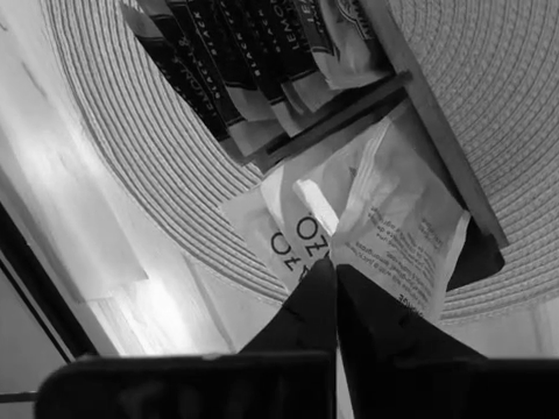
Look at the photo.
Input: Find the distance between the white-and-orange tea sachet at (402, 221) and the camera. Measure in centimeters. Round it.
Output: 13cm
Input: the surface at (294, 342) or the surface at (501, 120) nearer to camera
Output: the surface at (294, 342)
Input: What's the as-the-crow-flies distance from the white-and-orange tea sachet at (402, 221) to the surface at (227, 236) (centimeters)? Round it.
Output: 15cm
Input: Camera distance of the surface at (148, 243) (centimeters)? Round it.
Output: 28cm
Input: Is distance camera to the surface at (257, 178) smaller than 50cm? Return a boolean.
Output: true
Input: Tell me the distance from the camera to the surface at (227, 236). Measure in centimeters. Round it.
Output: 25cm
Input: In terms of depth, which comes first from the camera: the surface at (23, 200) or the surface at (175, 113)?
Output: the surface at (175, 113)
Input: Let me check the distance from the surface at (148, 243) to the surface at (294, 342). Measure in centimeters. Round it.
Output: 23cm
